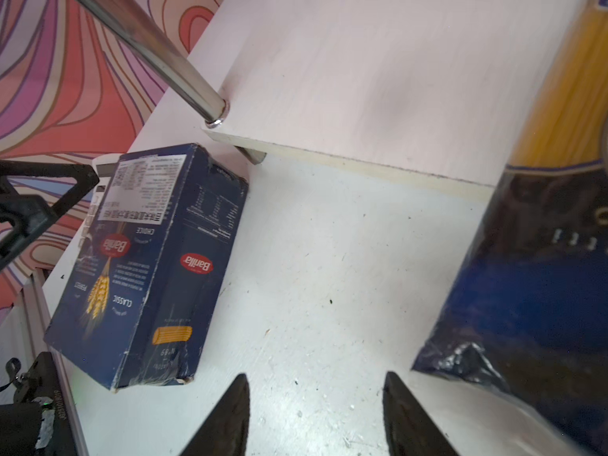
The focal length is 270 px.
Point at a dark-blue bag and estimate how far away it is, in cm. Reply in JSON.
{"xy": [583, 287], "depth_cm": 8.6}
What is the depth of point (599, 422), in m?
0.073
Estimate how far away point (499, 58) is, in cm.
15.4
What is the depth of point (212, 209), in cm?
25.6
